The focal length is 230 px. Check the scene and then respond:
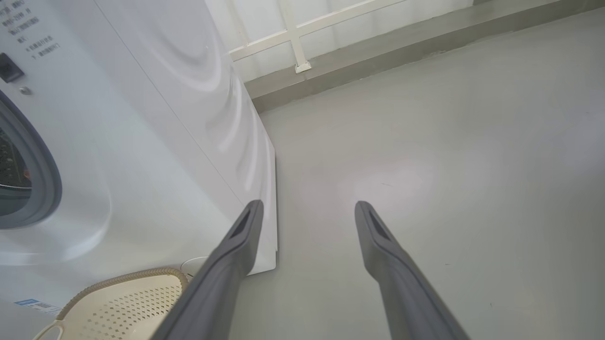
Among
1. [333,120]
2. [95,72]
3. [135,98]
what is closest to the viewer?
[95,72]

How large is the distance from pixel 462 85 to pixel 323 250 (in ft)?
2.41

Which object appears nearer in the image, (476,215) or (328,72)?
(476,215)

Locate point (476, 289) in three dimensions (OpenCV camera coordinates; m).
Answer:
(0.289, 0.164, 0.368)

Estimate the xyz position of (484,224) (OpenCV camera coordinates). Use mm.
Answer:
(354, 68, 433)

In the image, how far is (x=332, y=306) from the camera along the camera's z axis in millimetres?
420

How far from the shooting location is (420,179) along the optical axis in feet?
1.81

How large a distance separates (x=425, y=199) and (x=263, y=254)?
0.37 metres

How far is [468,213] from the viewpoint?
0.46m

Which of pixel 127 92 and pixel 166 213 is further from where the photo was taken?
pixel 166 213

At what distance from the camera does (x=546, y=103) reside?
23.16 inches

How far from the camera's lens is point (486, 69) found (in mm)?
778

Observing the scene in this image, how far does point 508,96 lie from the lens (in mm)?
653

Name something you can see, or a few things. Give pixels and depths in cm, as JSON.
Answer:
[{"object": "basket", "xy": [122, 302], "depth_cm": 46.9}, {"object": "grey gasket", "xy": [45, 175], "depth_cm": 28.5}, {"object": "washing machine", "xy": [142, 156], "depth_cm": 25.9}]

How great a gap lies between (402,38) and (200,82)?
3.313 feet

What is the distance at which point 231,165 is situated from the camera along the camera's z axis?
0.41m

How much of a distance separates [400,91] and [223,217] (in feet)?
2.63

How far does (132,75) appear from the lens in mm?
228
